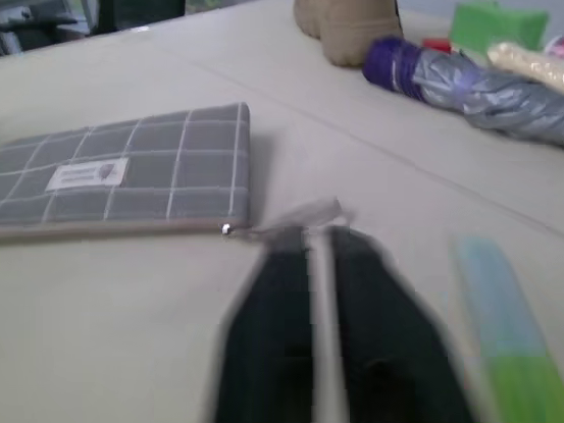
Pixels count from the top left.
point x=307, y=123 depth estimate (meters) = 0.369
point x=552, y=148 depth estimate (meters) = 0.322
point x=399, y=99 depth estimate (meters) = 0.404
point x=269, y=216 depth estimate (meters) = 0.269
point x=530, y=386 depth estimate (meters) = 0.168
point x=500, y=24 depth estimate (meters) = 0.460
